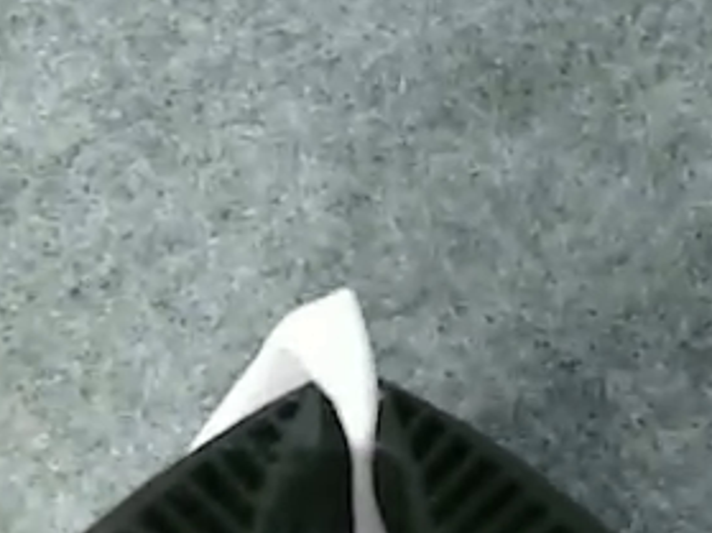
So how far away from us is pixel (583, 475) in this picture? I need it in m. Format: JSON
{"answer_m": 0.154}
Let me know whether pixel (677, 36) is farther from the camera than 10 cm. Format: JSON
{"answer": true}
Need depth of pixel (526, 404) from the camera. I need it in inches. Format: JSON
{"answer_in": 6.1}
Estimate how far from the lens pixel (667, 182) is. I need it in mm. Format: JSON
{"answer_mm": 153}
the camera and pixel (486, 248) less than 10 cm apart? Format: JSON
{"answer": false}
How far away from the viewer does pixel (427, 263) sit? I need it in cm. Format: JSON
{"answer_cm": 16.1}
